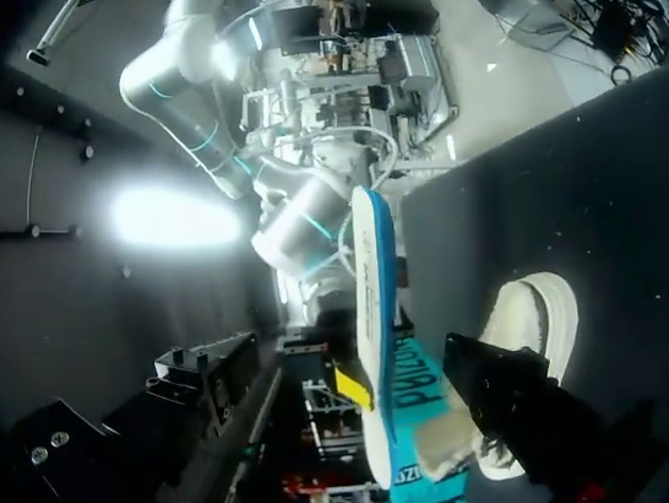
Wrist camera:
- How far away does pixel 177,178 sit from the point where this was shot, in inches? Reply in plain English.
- Along the camera's viewing axis, pixel 177,178 is 125.3 inches out.
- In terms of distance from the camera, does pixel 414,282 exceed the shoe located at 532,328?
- Yes.
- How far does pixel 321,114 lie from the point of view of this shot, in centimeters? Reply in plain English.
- The distance between the lens and pixel 321,114 is 333.9 centimeters.
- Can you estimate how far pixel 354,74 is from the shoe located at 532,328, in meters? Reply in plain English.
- The segment joining the shoe located at 532,328 and pixel 354,74 has a length of 2.093 meters.
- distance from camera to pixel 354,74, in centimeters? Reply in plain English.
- Pixel 354,74 sits 167.3 centimeters from the camera.
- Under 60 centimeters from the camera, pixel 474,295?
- Yes.
